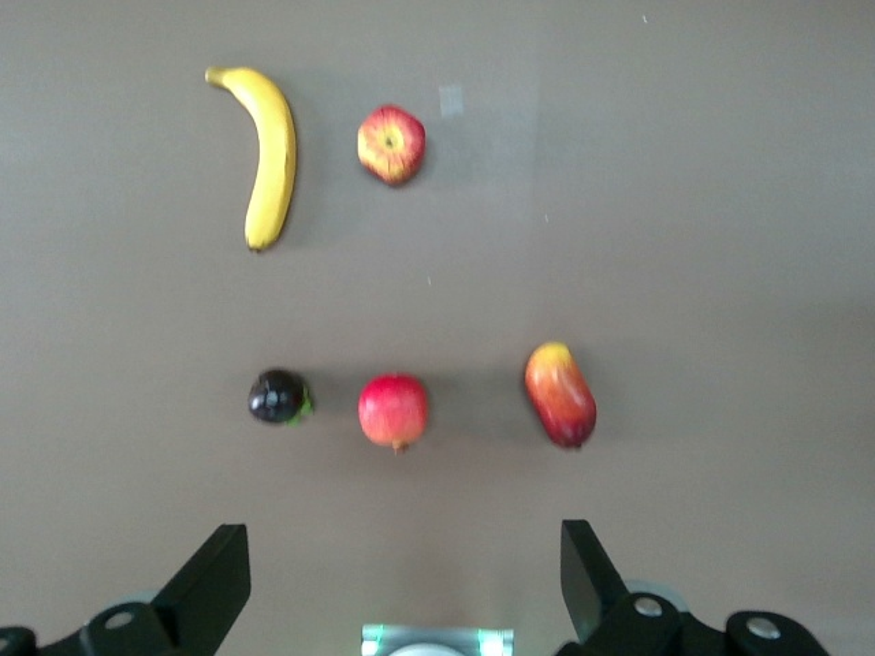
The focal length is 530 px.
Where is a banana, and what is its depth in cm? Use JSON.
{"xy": [272, 157], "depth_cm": 54.4}
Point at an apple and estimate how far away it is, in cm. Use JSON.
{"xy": [393, 144], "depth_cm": 52.8}
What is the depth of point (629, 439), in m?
0.635
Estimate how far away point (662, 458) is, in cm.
64.0
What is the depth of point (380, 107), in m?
0.561
